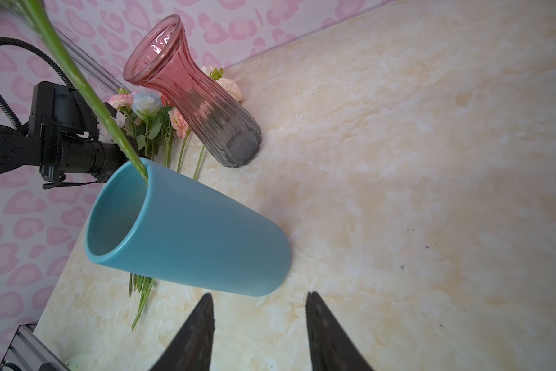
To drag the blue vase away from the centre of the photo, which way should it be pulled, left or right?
left
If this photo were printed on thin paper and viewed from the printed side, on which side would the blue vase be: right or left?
left
